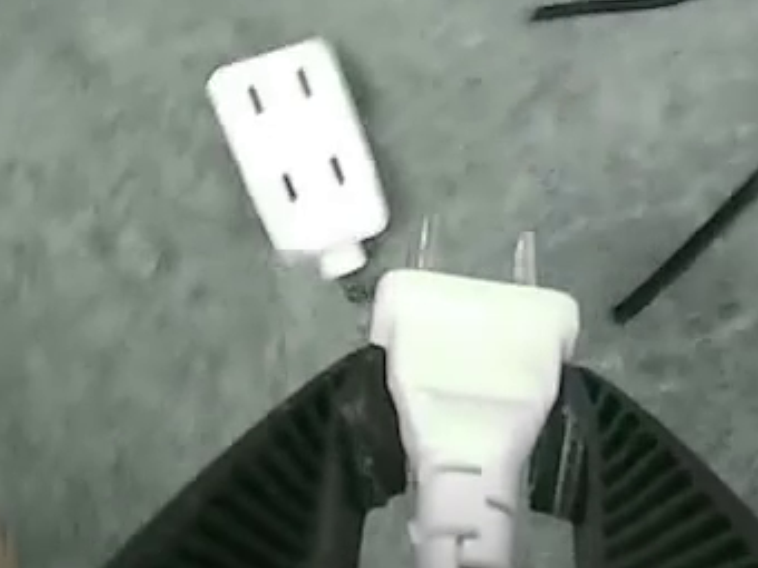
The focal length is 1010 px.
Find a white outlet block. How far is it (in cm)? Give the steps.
Location: (297, 150)
Edge pixels: (264, 55), (345, 274)
Size in pixels = sqrt((345 - 264)^2 + (274 - 55)^2) = 233 px
True size: about 5.7 cm
Depth = focal length * true size / size in pixels = 1010 * 5.7 / 233 = 24.7 cm
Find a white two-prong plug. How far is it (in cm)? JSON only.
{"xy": [475, 344], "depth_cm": 12.7}
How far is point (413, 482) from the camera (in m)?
0.12
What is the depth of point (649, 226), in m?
0.29
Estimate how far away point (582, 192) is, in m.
0.29
